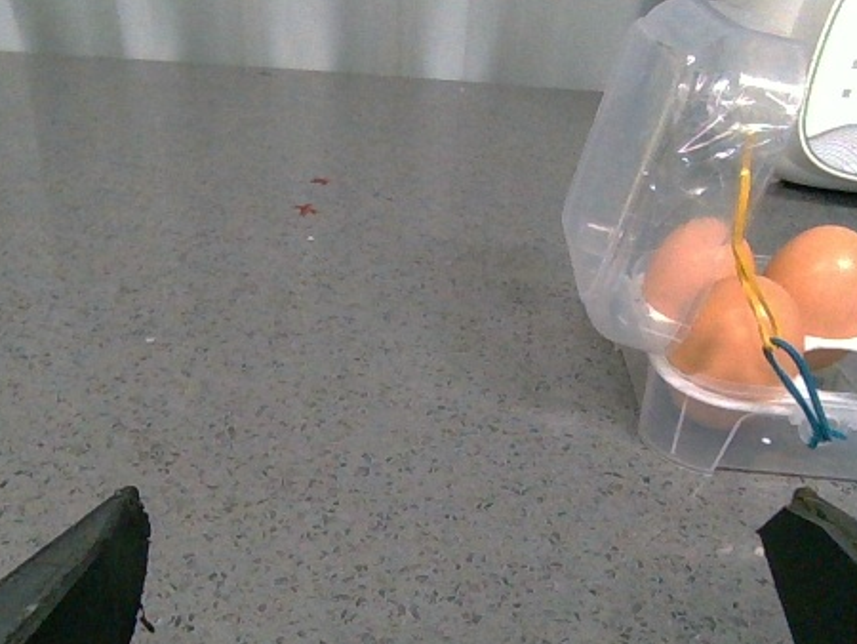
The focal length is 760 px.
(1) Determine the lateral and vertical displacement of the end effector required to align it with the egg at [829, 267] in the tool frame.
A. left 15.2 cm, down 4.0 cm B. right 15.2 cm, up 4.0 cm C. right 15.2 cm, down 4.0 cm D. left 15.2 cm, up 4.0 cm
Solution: C
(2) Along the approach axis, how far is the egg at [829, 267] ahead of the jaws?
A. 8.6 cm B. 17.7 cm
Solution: B
